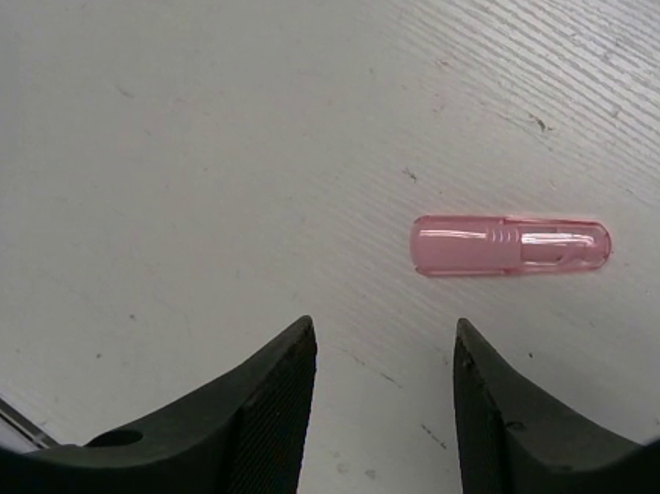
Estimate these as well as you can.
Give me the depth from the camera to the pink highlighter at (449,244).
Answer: About 263 mm.
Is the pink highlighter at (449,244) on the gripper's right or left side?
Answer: Right.
